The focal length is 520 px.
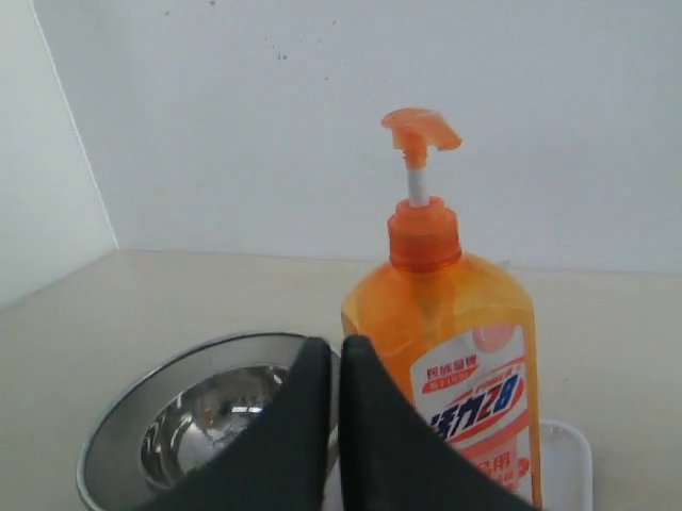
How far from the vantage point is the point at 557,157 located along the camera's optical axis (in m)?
0.64

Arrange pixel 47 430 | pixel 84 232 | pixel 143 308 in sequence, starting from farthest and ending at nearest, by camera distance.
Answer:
pixel 84 232, pixel 143 308, pixel 47 430

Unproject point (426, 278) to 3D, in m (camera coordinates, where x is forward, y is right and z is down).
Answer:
(0.259, 0.043, 0.022)

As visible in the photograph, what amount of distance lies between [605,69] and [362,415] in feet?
1.99

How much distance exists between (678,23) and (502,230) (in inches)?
11.81

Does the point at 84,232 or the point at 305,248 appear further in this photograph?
the point at 84,232

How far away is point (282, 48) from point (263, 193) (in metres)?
0.24

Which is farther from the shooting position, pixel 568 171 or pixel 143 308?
pixel 143 308

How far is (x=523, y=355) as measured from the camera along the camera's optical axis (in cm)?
26.9

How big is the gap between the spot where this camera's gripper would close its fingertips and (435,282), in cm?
14.5

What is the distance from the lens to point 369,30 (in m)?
0.68

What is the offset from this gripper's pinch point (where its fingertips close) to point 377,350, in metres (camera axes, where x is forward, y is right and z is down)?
(0.135, 0.019, 0.025)

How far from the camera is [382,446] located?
74 mm

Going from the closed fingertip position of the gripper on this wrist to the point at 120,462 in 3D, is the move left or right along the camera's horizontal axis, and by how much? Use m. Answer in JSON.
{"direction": "left", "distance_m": 0.169}

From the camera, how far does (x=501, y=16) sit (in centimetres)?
60.1

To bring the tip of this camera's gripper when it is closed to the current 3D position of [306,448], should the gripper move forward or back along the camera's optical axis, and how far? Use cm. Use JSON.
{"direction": "back", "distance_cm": 4.8}

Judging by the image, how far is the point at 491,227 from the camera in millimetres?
717

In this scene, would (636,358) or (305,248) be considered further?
(305,248)

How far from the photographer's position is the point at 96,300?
889mm

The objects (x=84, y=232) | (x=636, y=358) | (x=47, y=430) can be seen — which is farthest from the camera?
(x=84, y=232)

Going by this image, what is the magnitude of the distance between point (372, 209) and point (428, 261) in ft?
1.76

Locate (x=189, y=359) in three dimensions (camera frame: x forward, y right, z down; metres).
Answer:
(0.525, -0.150, 0.125)

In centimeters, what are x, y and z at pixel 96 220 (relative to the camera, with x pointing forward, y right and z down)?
(107.3, -49.3, -2.6)

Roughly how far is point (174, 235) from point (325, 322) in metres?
0.48

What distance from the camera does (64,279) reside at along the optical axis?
3.356ft

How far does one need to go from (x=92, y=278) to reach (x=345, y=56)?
64.6cm

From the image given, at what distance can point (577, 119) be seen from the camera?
61.1cm
